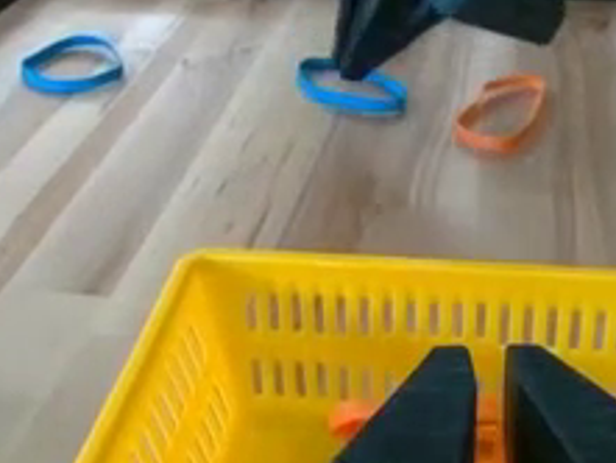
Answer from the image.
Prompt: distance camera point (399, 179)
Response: 41.2 centimeters or so.

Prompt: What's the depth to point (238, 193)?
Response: Around 41.2 centimeters.

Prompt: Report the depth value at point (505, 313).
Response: I'd say 26.2 centimeters.

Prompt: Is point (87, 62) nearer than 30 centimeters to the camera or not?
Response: no

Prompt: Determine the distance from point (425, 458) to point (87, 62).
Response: It comes to 49.8 centimeters.

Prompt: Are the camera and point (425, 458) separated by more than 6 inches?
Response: no

